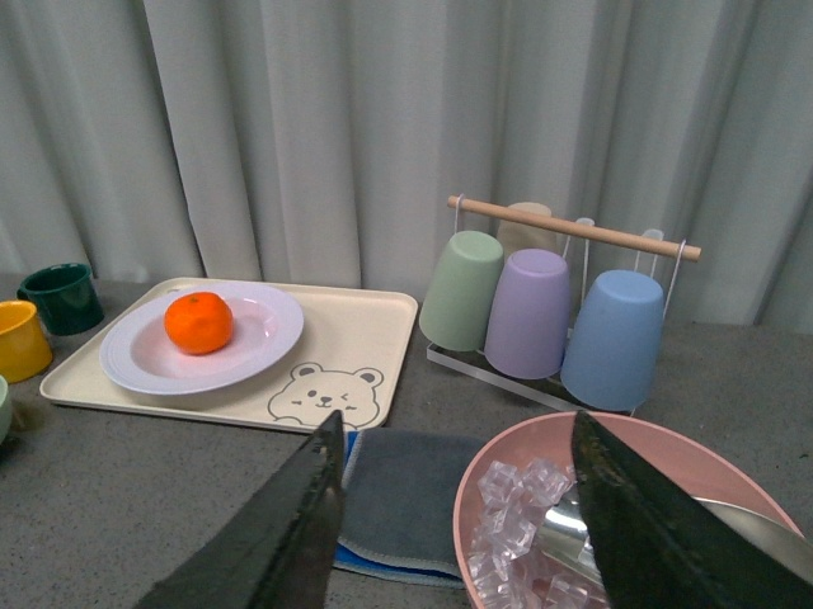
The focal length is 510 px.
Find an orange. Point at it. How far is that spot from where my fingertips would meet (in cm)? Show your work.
Where the fingertips would meet: pixel (446, 424), depth ≈ 10.0 cm
Orange: pixel (198, 320), depth ≈ 57.3 cm
Forward = object depth − fingertip depth = 57.3 − 10.0 = 47.3 cm
Right of the fingertips ≈ -24.4 cm
Down from the fingertips ≈ -1.1 cm
Distance = √(forward² + right² + down²) = √(47.3² + (-24.4)² + (-1.1)²) = 53.2 cm
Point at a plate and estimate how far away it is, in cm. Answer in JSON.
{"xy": [259, 333], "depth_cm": 64.2}
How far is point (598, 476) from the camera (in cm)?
8.8
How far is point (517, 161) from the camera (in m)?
0.628
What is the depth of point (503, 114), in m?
0.606
